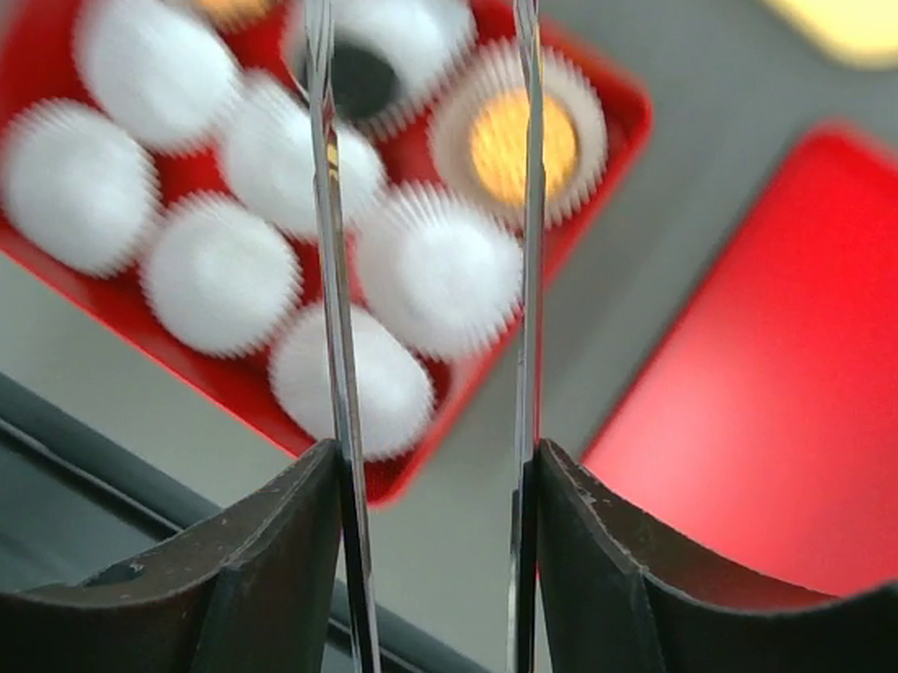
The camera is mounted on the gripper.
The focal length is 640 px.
Must the end effector translate rightward to align with the tray @ 26,69?
A. Yes
B. No
-> B
how far ahead of the gripper tips is the tray @ 26,69 along its axis
A. 4 centimetres
B. 20 centimetres
C. 12 centimetres
D. 7 centimetres
-> B
